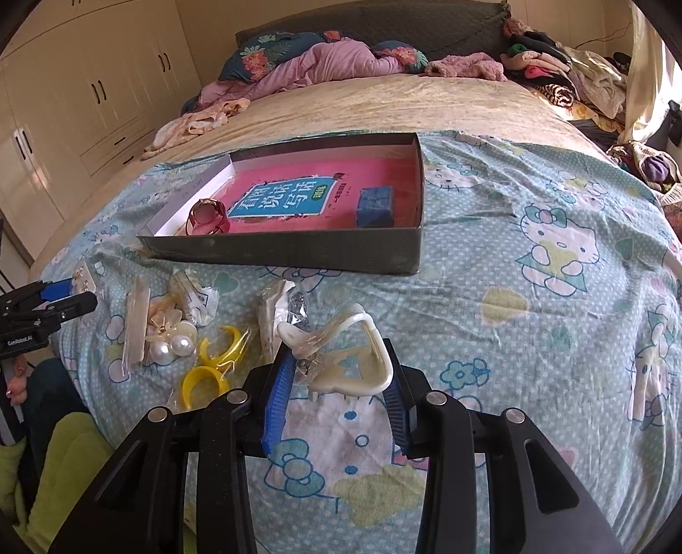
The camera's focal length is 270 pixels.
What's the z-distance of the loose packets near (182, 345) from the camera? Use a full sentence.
The distance from the camera to the loose packets near (182, 345) is 17.9 centimeters.
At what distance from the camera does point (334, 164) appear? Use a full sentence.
Measured from the camera, point (334, 164) is 35.4 centimeters away.
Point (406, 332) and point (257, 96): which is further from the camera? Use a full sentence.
Comparing point (257, 96) and point (406, 332), the more distant object is point (257, 96).
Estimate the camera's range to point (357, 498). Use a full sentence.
Measured from the camera, point (357, 498) is 10.6 centimeters away.
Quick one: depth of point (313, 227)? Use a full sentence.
Point (313, 227) lies at roughly 25.5 centimeters from the camera.
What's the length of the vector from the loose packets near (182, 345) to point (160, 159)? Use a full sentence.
The distance from the loose packets near (182, 345) to point (160, 159) is 91.9 centimeters.
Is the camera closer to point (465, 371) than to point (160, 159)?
Yes.
